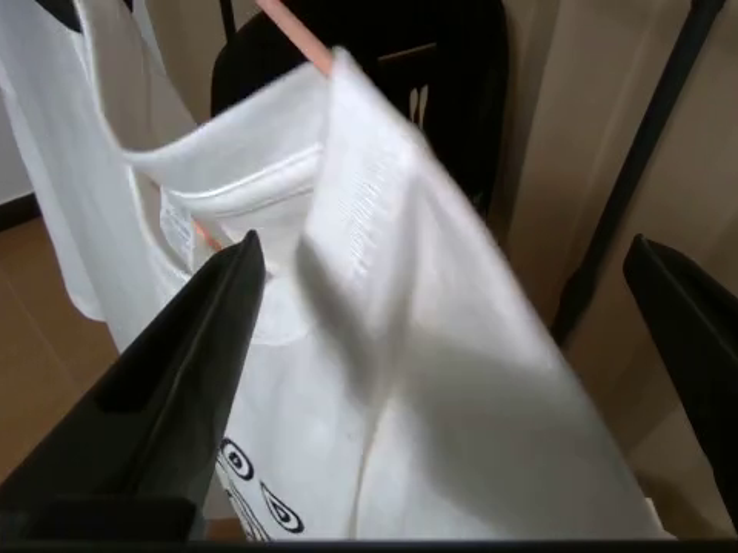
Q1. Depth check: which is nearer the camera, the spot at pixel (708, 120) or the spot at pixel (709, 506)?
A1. The spot at pixel (708, 120)

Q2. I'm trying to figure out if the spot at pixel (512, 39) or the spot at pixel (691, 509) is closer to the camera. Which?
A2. The spot at pixel (512, 39)

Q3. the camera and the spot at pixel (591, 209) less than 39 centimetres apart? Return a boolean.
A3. False

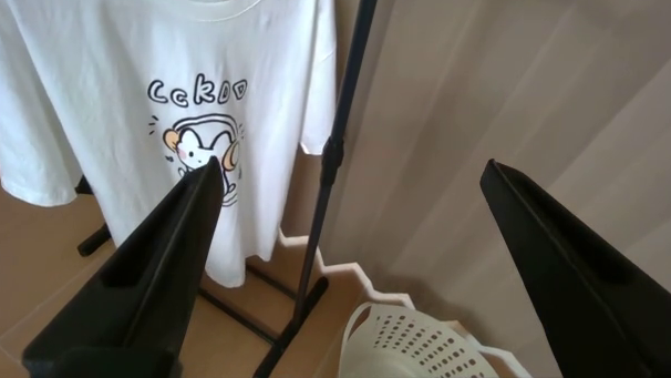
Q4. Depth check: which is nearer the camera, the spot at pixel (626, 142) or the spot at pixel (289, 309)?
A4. The spot at pixel (626, 142)

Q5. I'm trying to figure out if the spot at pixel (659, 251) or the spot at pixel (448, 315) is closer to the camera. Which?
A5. The spot at pixel (659, 251)

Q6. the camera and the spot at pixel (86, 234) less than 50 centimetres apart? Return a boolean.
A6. False

